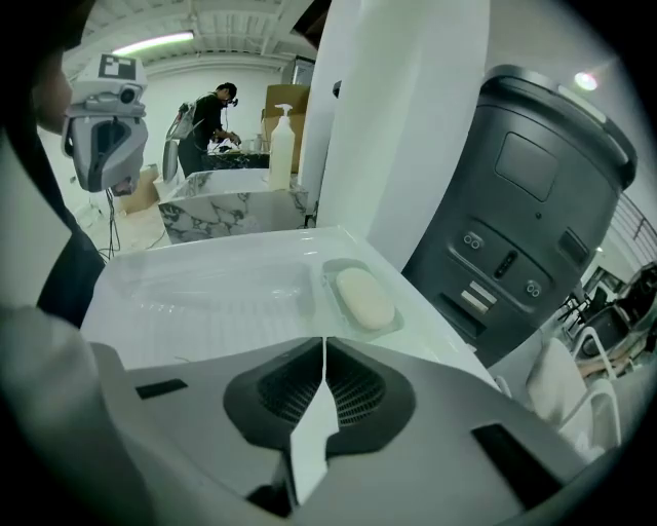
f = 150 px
Query: Compute the norm of the vector from the sink seen at (204, 268) to point (417, 133). Tell me briefly.
Result: Straight line: 38 centimeters.
Query: What's the distance from my viewpoint to the soap dish seen at (334, 293)? Tell me briefly.
Result: Depth: 20 centimeters.
Query: What distance is point (317, 185) from the camera at? Tell me briefly.
Result: Estimated at 109 centimeters.
Query: How far back from the sink seen at (204, 268) is point (350, 215) along the optical axis? Answer in a sentence.
Result: Point (350, 215) sits 13 centimeters further back.
